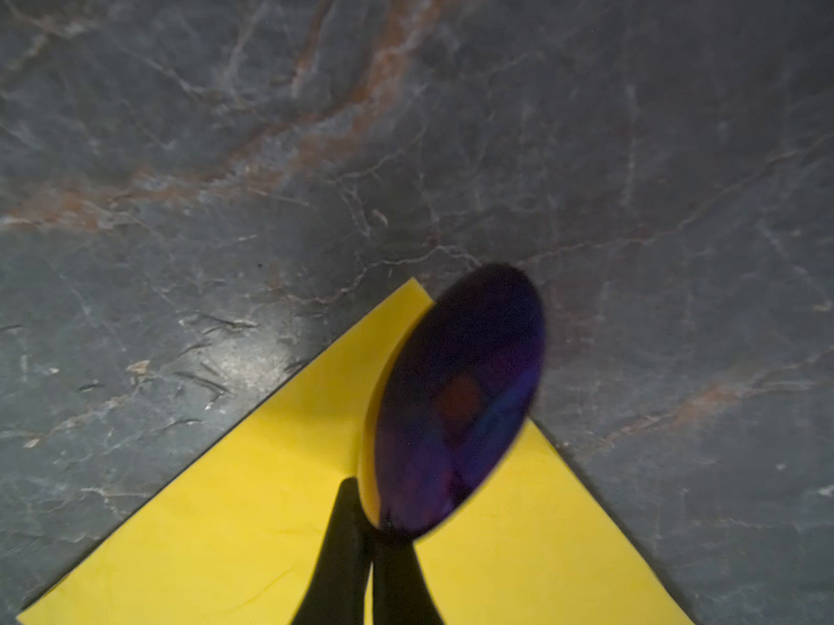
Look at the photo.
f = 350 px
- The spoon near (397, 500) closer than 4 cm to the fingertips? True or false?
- true
